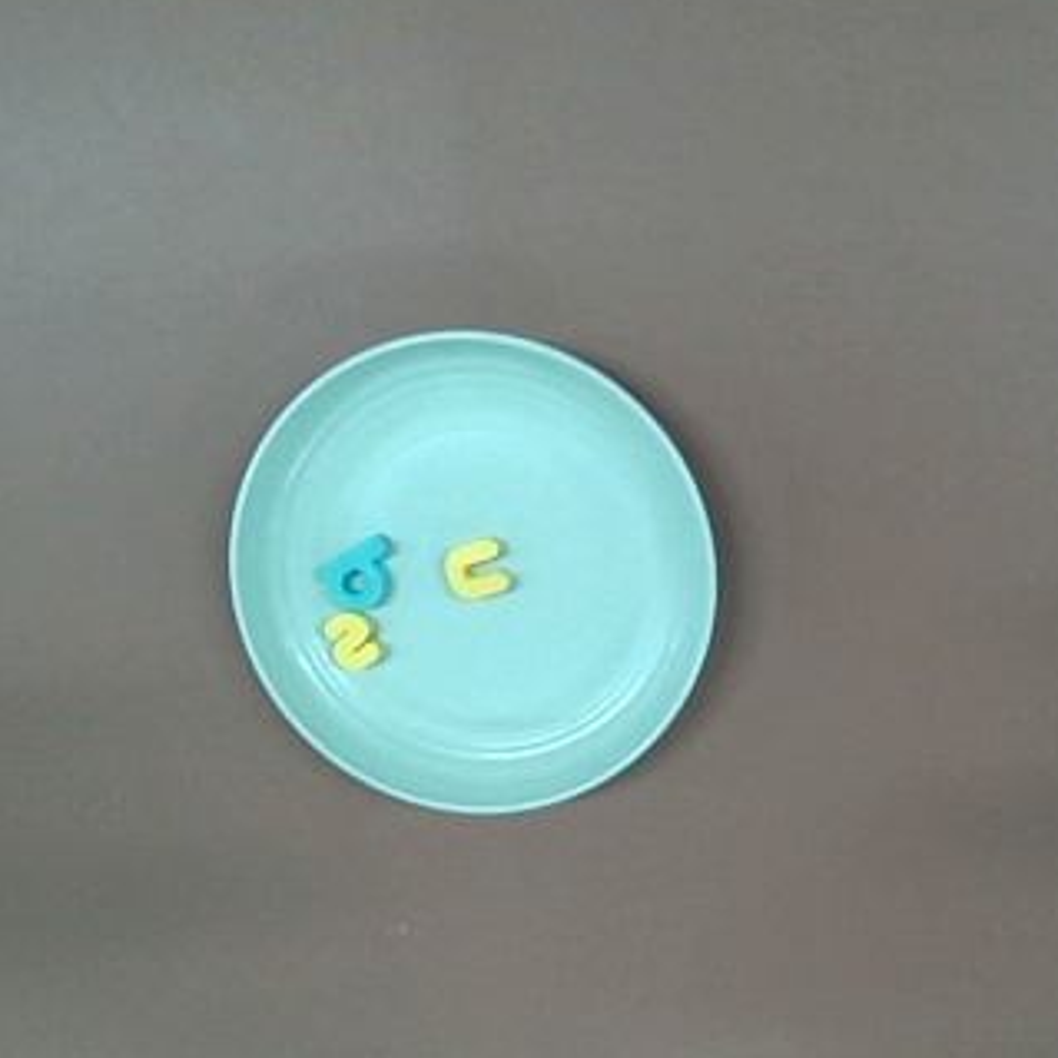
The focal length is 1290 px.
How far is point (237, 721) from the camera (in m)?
0.570
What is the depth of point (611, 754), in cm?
54.5
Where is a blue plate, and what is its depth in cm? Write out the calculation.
Location: (509, 698)
Edges: (230, 572), (714, 572)
Apparent size = 714 - 230 = 484 px
Real size: about 19.8 cm
Depth = focal length * real size / apparent size = 1290 * 19.8 / 484 = 52.8 cm
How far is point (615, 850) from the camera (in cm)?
58.0
